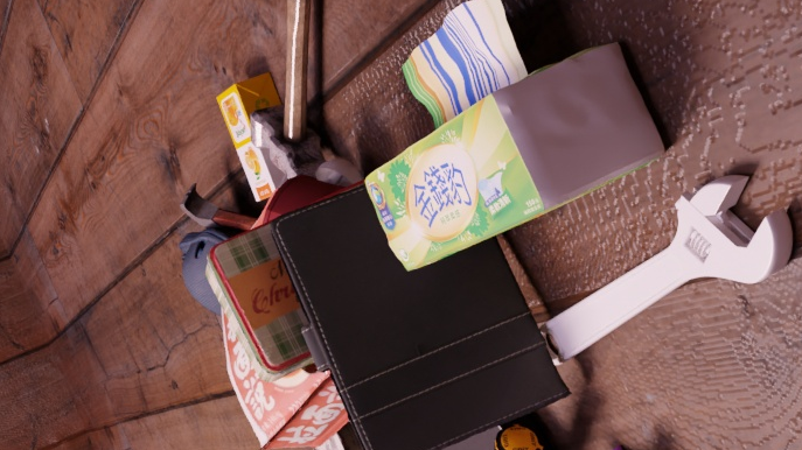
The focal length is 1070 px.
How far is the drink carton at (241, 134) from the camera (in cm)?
109.4
